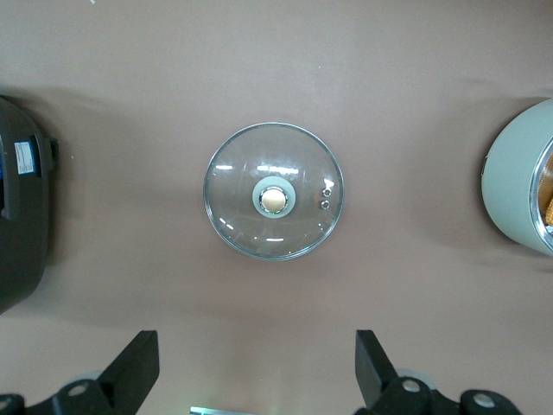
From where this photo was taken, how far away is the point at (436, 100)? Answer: It's 0.544 m away.
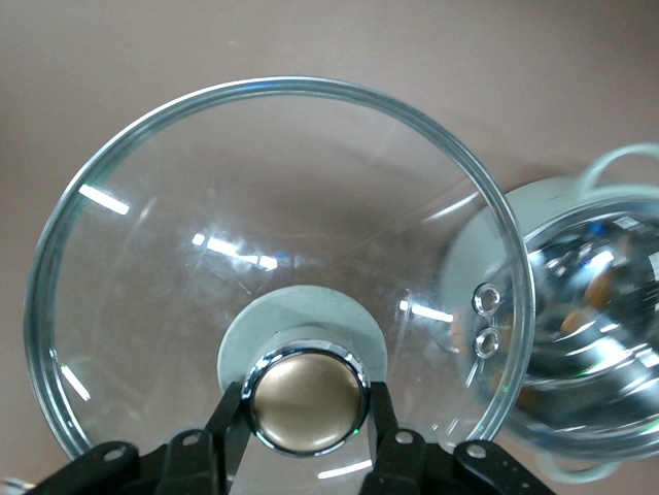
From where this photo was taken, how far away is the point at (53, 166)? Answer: It's 0.456 m away.
